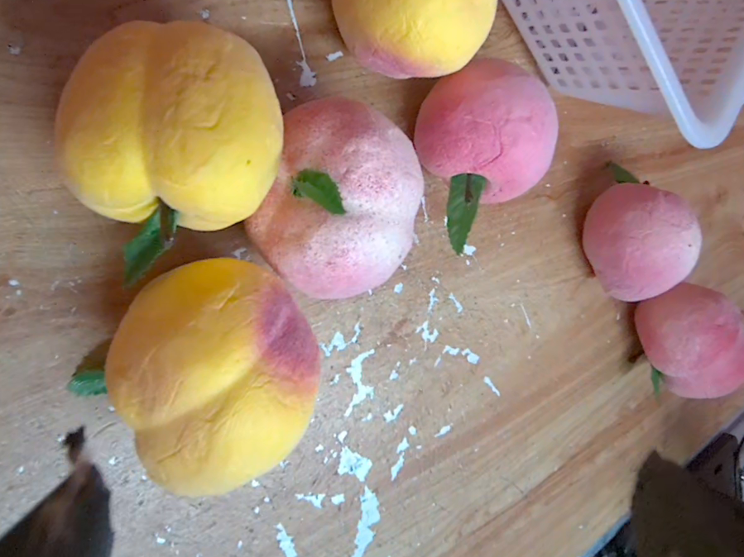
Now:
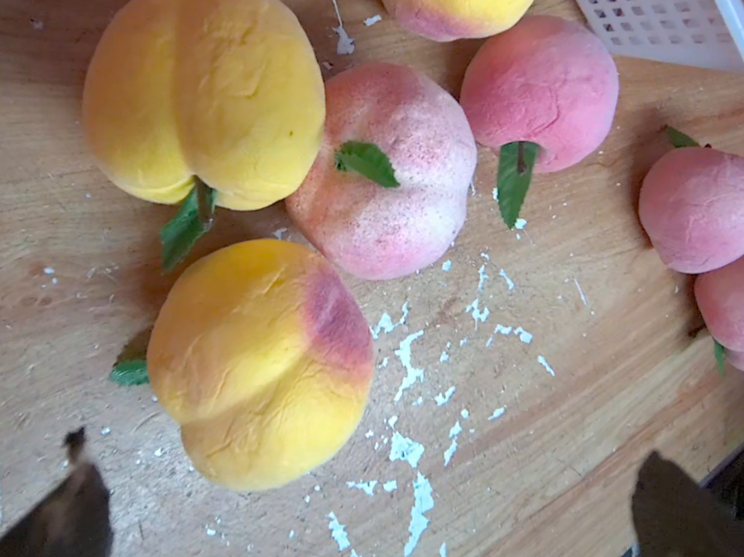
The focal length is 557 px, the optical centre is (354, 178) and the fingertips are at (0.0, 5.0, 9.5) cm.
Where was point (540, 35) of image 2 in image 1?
[487, 77]
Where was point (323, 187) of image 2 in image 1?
[279, 211]
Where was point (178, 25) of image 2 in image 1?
[147, 60]
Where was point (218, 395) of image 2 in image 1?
[171, 403]
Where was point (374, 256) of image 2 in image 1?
[324, 277]
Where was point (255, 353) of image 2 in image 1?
[207, 364]
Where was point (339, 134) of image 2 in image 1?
[296, 162]
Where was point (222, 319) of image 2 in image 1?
[178, 332]
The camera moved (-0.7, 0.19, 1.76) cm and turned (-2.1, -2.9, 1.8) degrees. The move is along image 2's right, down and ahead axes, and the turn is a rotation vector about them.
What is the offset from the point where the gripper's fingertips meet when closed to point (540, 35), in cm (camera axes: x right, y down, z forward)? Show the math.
In image 1: (487, 77)
Lens distortion: small
With the camera's turn undone = (487, 77) rotated by (2.1, 2.9, -1.8) degrees = (515, 50)
Disparity in x = 515 - 540 = -25 px
Pixels from centre = 515 - 354 = 161 px
Depth = (focal length * move right - pixels from centre * move ahead) / disparity = (557 * (-0.7) - 161 * 1.76) / (-25) = (-389.9 - 283.36) / (-25) = -673.26 / (-25) = 26.9 cm
Right of the camera: about 9.0 cm
Down from the camera: about -6.5 cm
Offset = (right, down, depth) - fingertips = (9.0, -6.5, 26.9) - (0.0, 5.0, 9.5) = (9.0, -11.5, 17.4) cm
Between the fingers? no
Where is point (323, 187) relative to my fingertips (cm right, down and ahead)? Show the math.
In image 1: (279, 211)
Lens distortion: small
With the camera's turn undone = (279, 211) rotated by (2.1, 2.9, -1.8) degrees = (308, 192)
Disparity in x = 308 - 323 = -15 px
Pixels from centre = 308 - 354 = -46 px
Depth = (focal length * move right - pixels from centre * move ahead) / disparity = (557 * (-0.7) - (-46) * 1.76) / (-15) = (-389.9 - (-80.96)) / (-15) = -308.94 / (-15) = 20.6 cm
Right of the camera = (x - centre x) * depth / focal length = (323 - 354) * 20.6 / 557 = -1.1 cm
Down from the camera = (y - centre y) * depth / focal length = (187 - 178) * 20.6 / 557 = 0.3 cm
Offset = (right, down, depth) - fingertips = (-1.1, 0.3, 20.6) - (0.0, 5.0, 9.5) = (-1.1, -4.7, 11.1) cm
Between the fingers? no
